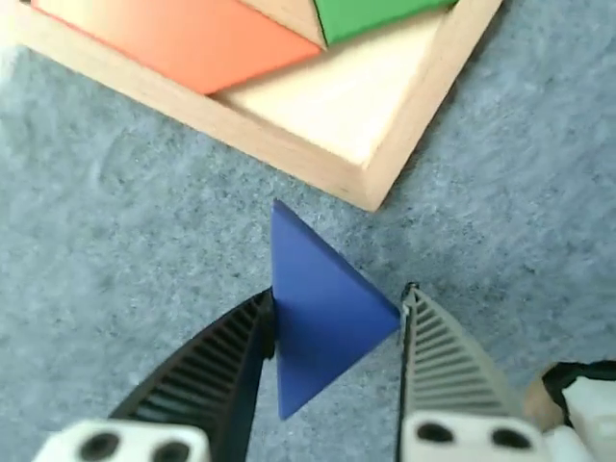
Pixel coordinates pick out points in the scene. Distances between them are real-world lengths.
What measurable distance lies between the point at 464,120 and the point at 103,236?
0.123m

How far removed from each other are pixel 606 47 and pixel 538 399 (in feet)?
0.416

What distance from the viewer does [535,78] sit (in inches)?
4.92

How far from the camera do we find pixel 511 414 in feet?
0.255

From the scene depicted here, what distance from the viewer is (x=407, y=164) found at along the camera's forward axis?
0.137 m

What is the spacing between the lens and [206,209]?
144 millimetres

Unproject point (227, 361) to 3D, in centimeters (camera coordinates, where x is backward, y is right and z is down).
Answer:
(-9.6, -1.8, 2.9)

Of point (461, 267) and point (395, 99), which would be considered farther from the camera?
point (461, 267)

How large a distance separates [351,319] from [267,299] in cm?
2.4

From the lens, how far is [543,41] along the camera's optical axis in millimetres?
121

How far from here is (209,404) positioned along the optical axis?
0.084 meters

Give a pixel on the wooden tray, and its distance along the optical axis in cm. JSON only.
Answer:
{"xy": [289, 155], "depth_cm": 12.8}

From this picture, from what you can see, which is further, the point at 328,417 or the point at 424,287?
the point at 328,417

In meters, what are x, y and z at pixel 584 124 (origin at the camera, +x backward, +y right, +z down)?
(-0.130, 0.083, -0.032)

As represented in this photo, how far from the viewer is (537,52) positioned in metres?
0.122

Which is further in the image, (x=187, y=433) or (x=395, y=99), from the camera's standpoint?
(x=395, y=99)

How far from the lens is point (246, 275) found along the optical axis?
0.154 meters

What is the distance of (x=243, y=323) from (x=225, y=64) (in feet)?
0.227
